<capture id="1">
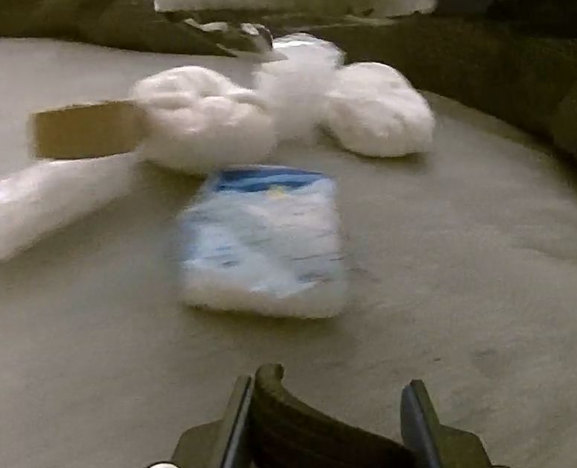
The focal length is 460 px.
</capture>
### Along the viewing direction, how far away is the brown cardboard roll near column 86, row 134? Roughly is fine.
6 inches

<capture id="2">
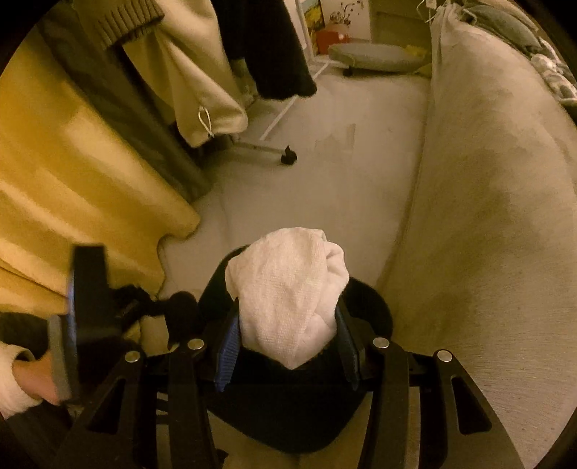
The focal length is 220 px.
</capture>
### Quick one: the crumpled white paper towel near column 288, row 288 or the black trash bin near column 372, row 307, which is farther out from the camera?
the black trash bin

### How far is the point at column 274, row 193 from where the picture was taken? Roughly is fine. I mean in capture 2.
25 inches

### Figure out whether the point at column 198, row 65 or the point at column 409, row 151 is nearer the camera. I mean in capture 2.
the point at column 198, row 65

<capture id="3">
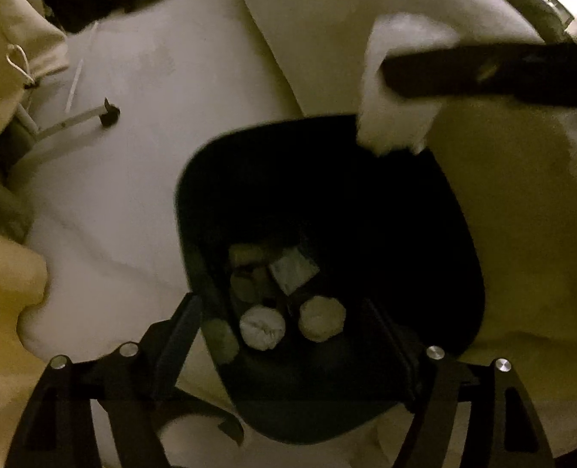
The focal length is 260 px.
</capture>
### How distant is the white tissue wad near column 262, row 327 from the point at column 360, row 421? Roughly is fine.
9 inches

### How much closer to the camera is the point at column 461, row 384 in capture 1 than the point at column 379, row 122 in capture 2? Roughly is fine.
21 inches

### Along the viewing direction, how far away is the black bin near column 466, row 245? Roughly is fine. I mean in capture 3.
7 inches

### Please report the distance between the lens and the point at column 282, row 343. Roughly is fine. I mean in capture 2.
4 inches

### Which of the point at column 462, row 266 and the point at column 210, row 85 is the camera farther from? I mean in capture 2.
the point at column 210, row 85

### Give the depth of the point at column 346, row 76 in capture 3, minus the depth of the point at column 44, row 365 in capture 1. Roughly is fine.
6 inches

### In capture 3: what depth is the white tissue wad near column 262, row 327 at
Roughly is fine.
14 inches

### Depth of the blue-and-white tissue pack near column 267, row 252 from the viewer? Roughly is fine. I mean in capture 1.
6 inches

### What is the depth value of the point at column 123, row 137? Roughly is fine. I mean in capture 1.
6 inches

